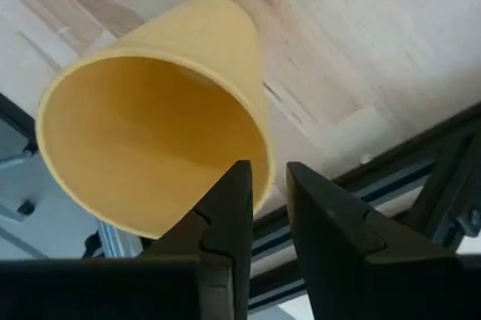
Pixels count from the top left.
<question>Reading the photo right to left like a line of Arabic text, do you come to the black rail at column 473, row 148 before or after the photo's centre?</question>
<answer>before</answer>
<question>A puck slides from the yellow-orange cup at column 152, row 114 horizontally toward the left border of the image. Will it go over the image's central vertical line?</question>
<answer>no</answer>
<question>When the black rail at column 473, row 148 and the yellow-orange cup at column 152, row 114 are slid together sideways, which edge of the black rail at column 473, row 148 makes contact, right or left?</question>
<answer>left</answer>
